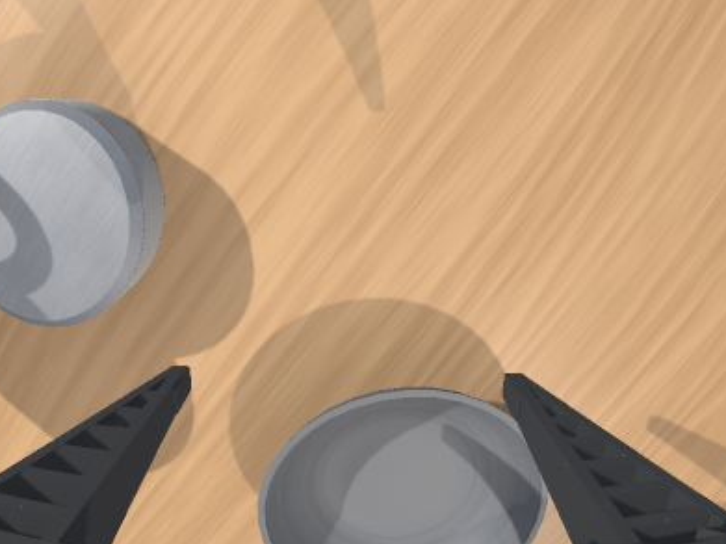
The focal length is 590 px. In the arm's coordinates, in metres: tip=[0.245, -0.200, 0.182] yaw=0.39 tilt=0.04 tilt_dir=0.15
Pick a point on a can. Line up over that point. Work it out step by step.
Can: at (54, 208)
Spot straight below the gripper: (341, 292)
Gap right in the image: about -0.103 m
Gap up in the image: about 0.038 m
Image right, in the arm's axes = (cos(yaw), sin(yaw)) = (cos(0.39), sin(0.39)) = (0.925, 0.380)
Image up, in the arm's axes = (-sin(yaw), cos(yaw)) = (-0.380, 0.925)
Move = gap right * image right + gap up * image up = -0.103 * (0.925, 0.380) + 0.038 * (-0.380, 0.925) = (-0.110, -0.004) m
Goal = tip + move = (0.245, -0.200) + (-0.110, -0.004) = (0.135, -0.204) m
Distance to move = sqrt((-0.110)^2 + (-0.004)^2) = 0.110 m
Lined up already (within 0.02 m)? 0.110 >= 0.02, so no
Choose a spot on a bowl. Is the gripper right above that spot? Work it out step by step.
Bowl: at (401, 489)
Spot straight below the gripper: (341, 292)
Gap right in the image: about 0.029 m
Gap up in the image: about -0.093 m
Image right, in the arm's axes = (cos(yaw), sin(yaw)) = (cos(0.39), sin(0.39)) = (0.925, 0.380)
Image up, in the arm's axes = (-sin(yaw), cos(yaw)) = (-0.380, 0.925)
Move = gap right * image right + gap up * image up = 0.029 * (0.925, 0.380) + (-0.093) * (-0.380, 0.925) = (0.062, -0.075) m
Goal = tip + move = (0.245, -0.200) + (0.062, -0.075) = (0.307, -0.275) m
Distance to move = sqrt(0.062^2 + (-0.075)^2) = 0.097 m
Lined up (within 0.02 m)? 0.097 >= 0.02, so no
